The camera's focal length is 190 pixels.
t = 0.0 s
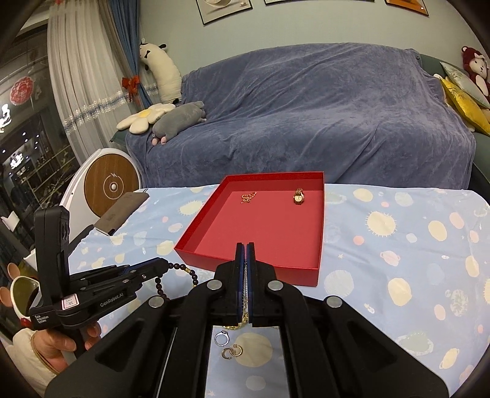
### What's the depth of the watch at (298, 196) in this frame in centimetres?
39.1 cm

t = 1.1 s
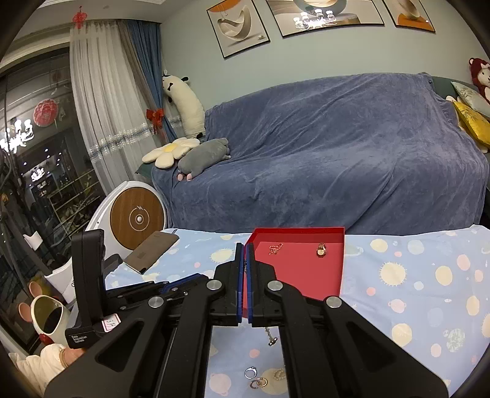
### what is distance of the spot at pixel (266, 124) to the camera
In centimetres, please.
131.2 cm

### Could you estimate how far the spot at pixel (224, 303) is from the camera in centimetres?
7.1 cm

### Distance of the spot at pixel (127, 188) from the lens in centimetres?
109.1 cm

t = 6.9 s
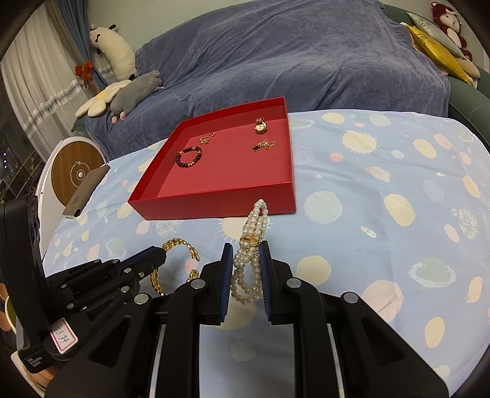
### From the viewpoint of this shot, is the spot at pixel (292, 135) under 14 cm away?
no

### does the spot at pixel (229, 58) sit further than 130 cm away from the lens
no

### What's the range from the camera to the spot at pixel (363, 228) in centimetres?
17.7 cm

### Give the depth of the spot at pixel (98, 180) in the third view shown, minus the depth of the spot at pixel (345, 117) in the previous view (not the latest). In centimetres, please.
-53.6 cm

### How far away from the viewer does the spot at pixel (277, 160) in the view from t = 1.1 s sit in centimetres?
111.1 cm

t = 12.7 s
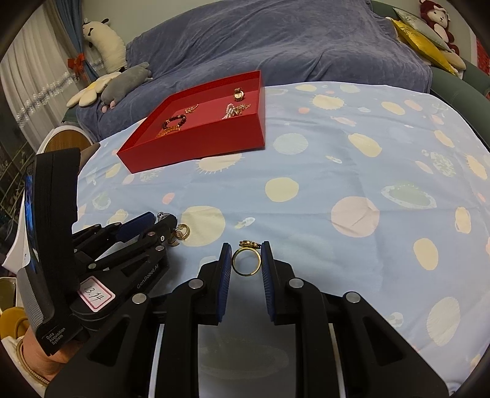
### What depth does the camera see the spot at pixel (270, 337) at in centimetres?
10.8 cm

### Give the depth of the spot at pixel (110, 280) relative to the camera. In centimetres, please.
8.4 cm

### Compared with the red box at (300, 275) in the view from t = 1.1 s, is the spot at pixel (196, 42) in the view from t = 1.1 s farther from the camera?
yes

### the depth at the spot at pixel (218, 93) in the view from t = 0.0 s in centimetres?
134.9 cm

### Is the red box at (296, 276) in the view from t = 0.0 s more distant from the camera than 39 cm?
no

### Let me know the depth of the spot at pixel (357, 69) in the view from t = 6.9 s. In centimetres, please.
55.3 cm

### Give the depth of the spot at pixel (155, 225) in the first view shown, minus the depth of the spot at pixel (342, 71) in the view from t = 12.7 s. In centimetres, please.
-15.9 cm

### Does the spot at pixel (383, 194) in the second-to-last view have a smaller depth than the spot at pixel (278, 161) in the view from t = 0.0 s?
yes

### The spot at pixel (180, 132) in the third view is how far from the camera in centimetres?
38.9 cm

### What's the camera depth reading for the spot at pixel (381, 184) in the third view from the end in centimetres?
67.3 cm

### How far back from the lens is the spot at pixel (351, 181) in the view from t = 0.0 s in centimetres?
74.5 cm

